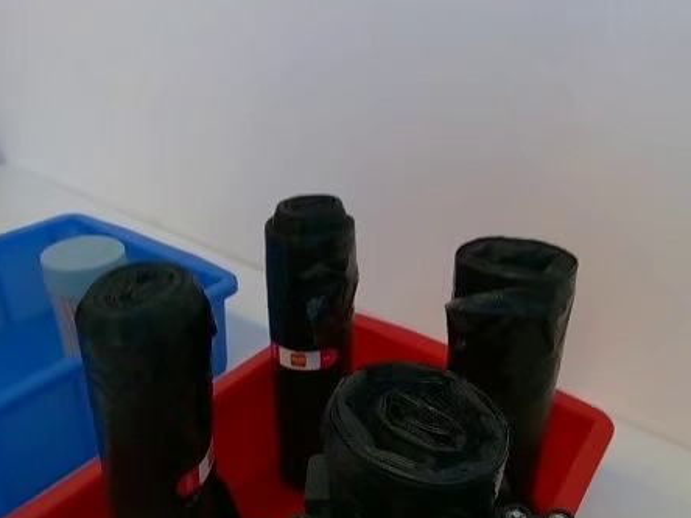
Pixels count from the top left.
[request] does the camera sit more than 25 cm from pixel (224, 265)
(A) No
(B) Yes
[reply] B
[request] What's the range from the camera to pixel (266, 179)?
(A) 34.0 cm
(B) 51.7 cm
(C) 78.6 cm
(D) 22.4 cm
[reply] B
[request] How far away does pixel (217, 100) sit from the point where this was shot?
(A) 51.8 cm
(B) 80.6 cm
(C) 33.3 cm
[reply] A
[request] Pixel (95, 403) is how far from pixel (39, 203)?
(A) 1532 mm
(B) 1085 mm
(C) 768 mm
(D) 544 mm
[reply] D
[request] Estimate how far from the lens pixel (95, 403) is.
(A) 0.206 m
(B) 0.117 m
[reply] A
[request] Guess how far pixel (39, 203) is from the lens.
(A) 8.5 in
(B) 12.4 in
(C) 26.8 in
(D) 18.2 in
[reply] C
